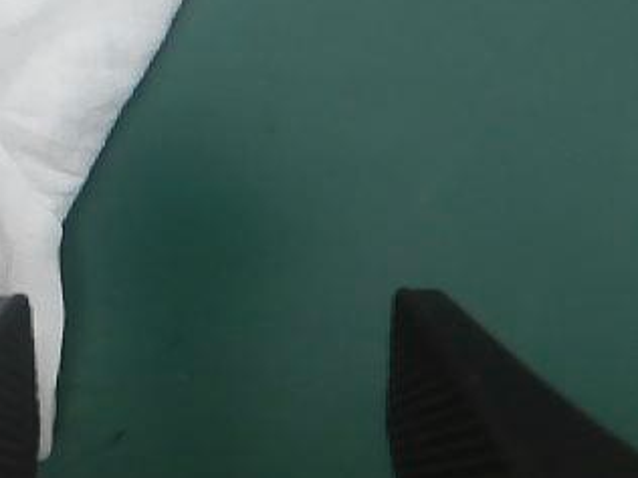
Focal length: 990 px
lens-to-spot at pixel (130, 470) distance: 30.5 cm
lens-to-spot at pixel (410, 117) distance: 30.8 cm
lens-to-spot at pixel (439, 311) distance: 11.5 cm
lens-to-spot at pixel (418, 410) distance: 11.3 cm
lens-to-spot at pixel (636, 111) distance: 31.9 cm
